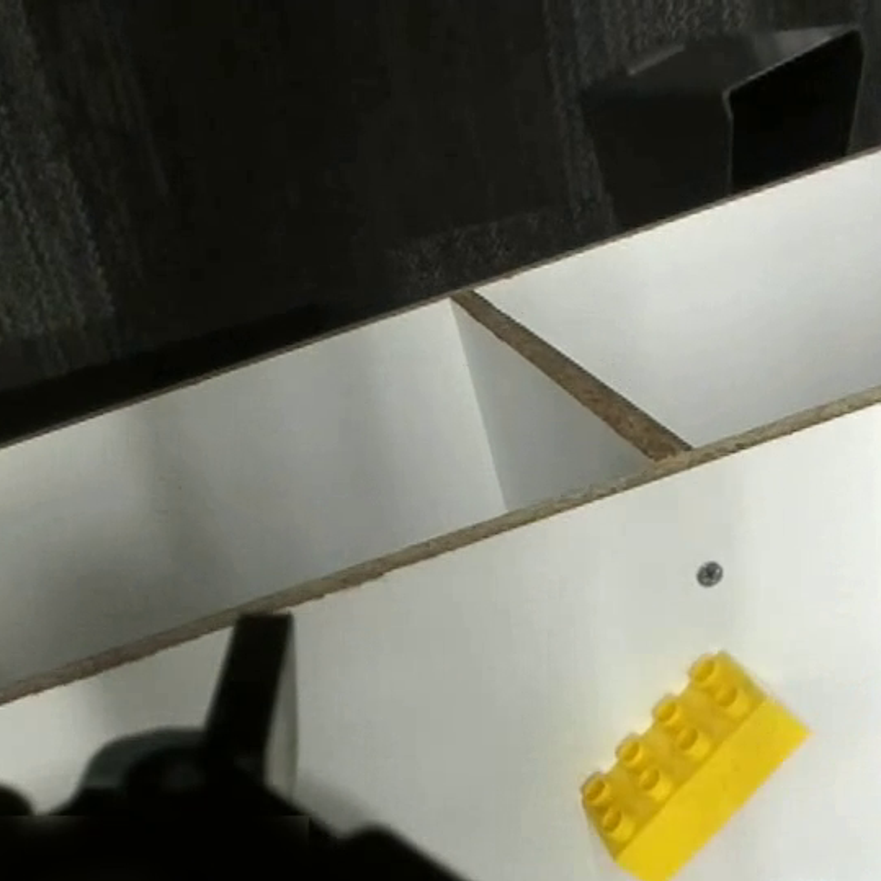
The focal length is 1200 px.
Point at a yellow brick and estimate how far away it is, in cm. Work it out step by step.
Location: (692, 765)
Opposite edges: (608, 851), (760, 690)
Size in the image = sqrt((760 - 608)**2 + (851 - 690)**2) = 221 px
Real size ~ 7.3 cm
Depth = focal length * real size / size in the image = 1200 * 7.3 / 221 = 39.6 cm
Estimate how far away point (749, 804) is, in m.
0.420
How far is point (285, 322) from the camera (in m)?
1.191
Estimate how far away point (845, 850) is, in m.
0.434
